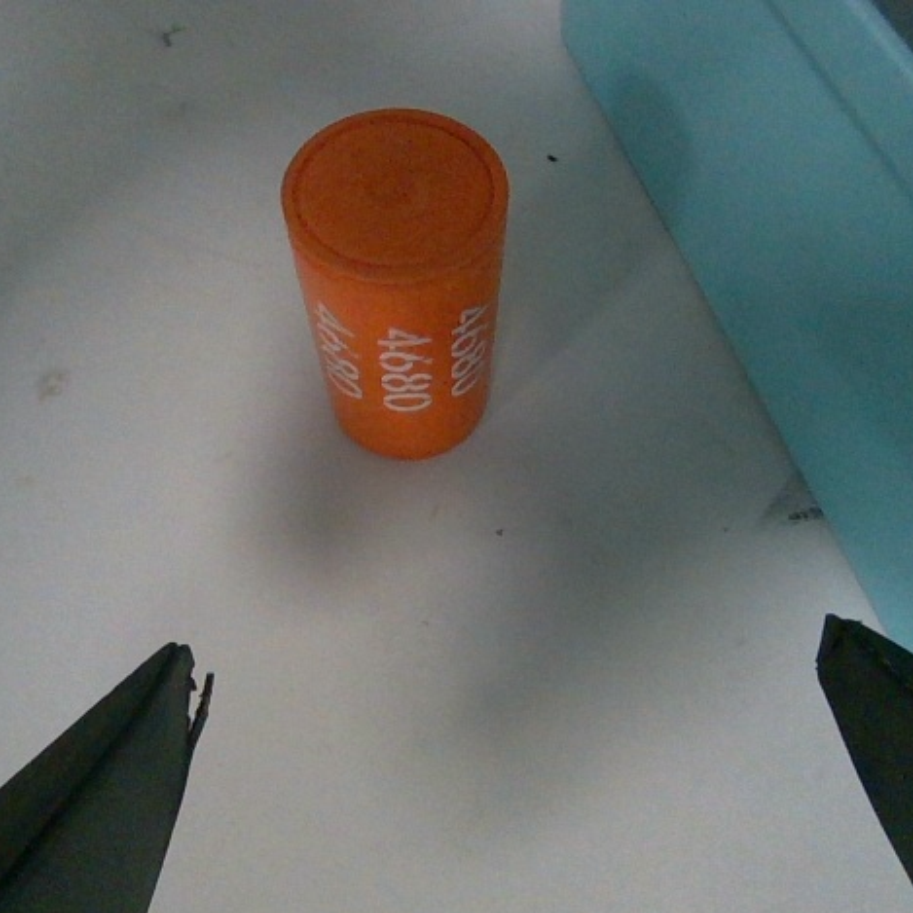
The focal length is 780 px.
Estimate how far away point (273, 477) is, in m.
0.215
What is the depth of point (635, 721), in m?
0.189
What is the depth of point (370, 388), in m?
0.184
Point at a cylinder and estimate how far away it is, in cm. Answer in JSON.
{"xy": [396, 279], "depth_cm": 14.8}
